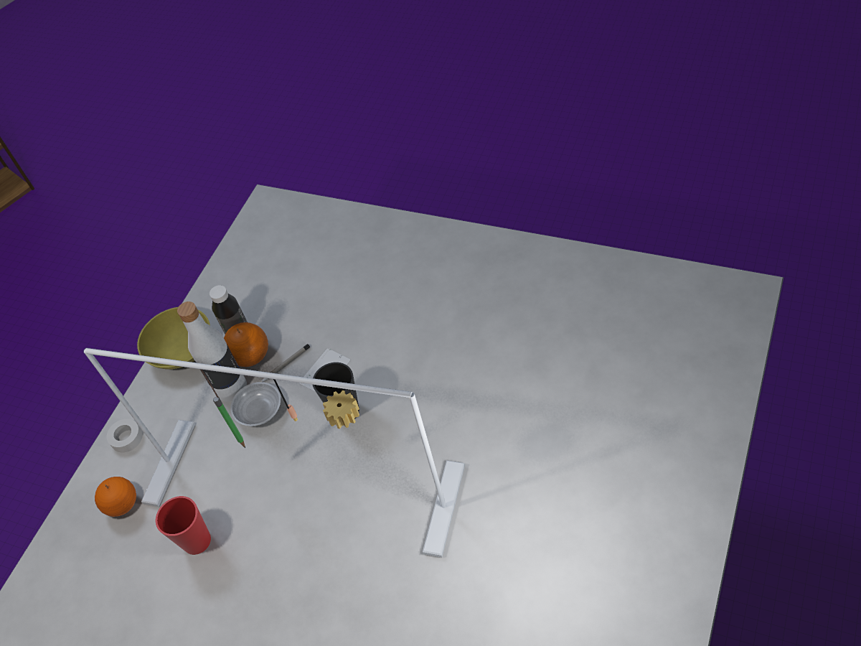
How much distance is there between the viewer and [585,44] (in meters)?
3.328

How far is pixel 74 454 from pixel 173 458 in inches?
43.99

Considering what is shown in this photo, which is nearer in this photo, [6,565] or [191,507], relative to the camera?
[191,507]

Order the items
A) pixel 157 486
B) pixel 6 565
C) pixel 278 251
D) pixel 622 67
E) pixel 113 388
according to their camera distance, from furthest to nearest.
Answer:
1. pixel 622 67
2. pixel 6 565
3. pixel 278 251
4. pixel 157 486
5. pixel 113 388

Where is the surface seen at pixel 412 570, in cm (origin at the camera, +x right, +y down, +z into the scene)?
(-2.8, 37.6, 144.8)

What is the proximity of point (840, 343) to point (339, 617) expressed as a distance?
64.17 inches

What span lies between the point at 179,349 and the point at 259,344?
0.185m

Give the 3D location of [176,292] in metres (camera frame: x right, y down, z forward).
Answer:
(-0.772, -0.093, 2.896)

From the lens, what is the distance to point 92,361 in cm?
137.5

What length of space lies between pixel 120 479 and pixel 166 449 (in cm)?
9.7

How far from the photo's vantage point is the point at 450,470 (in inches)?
60.15

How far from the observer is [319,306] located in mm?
1788

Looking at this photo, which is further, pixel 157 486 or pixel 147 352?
pixel 147 352

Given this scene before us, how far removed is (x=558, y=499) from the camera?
1.484 m

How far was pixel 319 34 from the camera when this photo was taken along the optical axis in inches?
141.25

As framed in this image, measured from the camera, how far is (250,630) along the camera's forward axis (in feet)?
4.682

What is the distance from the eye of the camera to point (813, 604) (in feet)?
6.806
